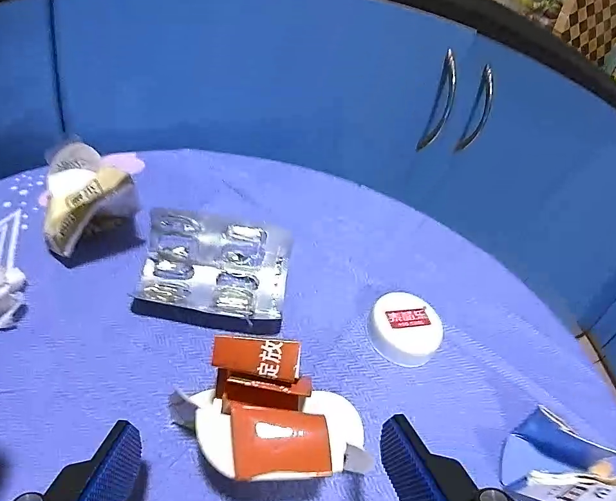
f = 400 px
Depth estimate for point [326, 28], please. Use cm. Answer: 29.2 centimetres from the camera.
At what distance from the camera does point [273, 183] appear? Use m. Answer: Roughly 0.281 metres from the viewpoint.
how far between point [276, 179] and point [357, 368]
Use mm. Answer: It comes to 159 millimetres.
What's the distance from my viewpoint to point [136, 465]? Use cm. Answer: I'd estimate 9.6 centimetres.
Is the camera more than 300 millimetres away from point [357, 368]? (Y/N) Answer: N
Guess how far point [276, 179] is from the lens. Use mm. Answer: Depth: 285 millimetres.
